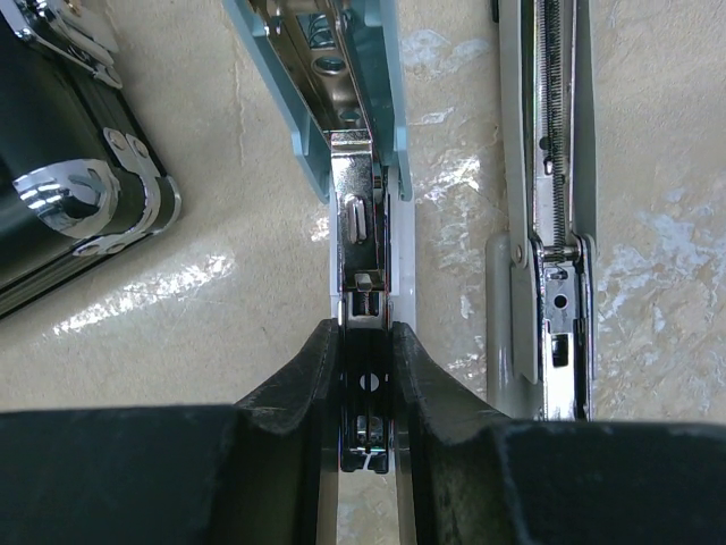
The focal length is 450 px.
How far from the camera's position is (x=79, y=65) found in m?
0.124

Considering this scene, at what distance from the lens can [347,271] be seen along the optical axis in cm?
12.7

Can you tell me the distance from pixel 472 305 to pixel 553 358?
0.036 meters

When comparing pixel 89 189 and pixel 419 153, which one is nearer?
pixel 89 189

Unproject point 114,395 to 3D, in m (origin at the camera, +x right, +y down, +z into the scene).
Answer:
(-0.100, 0.045, 0.172)

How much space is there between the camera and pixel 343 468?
0.124m

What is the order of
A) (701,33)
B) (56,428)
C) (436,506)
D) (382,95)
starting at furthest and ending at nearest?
(701,33)
(382,95)
(436,506)
(56,428)

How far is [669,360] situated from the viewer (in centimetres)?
16.7

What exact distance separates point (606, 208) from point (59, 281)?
19.4 cm

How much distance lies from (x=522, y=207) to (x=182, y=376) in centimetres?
13.7

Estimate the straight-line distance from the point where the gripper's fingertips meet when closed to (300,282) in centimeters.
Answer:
3.5

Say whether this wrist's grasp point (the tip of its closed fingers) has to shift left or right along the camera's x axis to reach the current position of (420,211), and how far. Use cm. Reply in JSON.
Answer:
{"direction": "right", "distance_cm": 1.9}

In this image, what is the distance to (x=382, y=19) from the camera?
0.085m

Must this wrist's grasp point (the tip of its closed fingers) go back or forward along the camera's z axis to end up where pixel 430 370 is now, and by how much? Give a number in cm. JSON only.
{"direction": "back", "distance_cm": 4.9}

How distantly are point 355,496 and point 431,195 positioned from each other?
120mm

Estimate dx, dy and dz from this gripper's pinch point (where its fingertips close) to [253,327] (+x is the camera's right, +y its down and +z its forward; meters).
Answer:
(-0.043, 0.000, 0.019)

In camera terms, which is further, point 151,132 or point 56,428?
point 151,132

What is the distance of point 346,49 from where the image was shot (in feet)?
0.290

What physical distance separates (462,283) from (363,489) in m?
0.089

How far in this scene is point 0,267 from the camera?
0.111 metres

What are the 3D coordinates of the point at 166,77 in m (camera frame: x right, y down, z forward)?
(-0.074, -0.072, 0.159)

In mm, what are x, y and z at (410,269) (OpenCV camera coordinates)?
(14, -3, 161)

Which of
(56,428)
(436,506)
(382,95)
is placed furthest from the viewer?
(382,95)

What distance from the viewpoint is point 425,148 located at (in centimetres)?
16.0

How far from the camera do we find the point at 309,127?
11.3 centimetres

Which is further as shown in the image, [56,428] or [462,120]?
[462,120]

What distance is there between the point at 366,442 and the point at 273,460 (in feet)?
0.276
